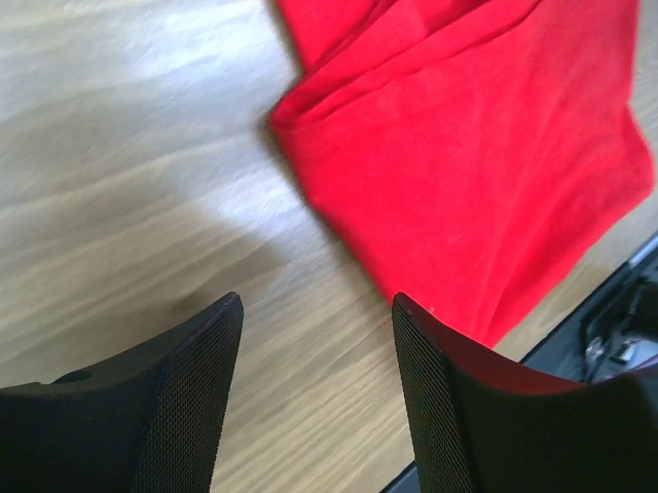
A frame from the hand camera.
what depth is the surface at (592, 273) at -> Approximately 37.0 centimetres
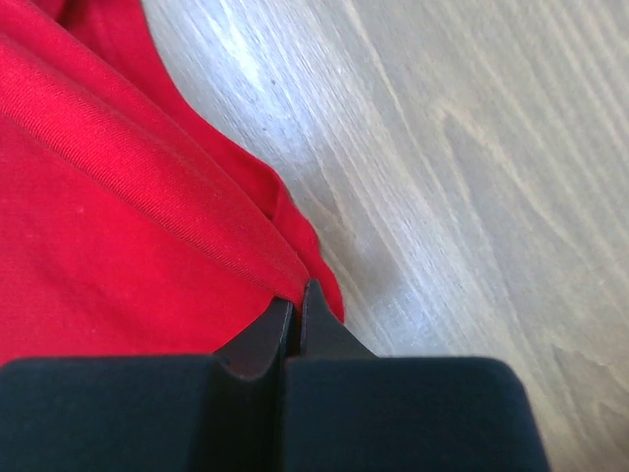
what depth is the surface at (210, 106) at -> Approximately 19.5 centimetres
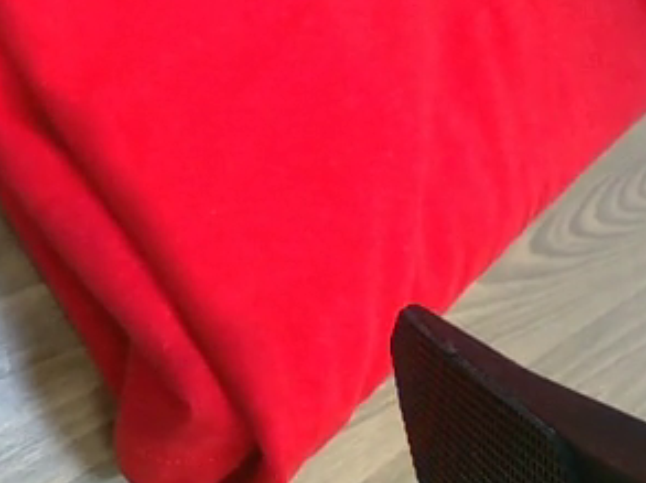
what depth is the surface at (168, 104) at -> Approximately 19.0 centimetres
